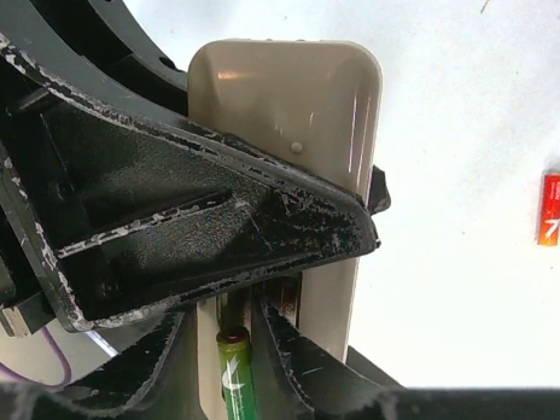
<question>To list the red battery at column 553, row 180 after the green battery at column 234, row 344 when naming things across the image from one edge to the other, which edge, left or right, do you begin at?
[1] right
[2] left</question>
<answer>2</answer>
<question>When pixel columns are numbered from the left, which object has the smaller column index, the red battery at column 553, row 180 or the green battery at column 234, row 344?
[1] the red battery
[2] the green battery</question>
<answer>2</answer>
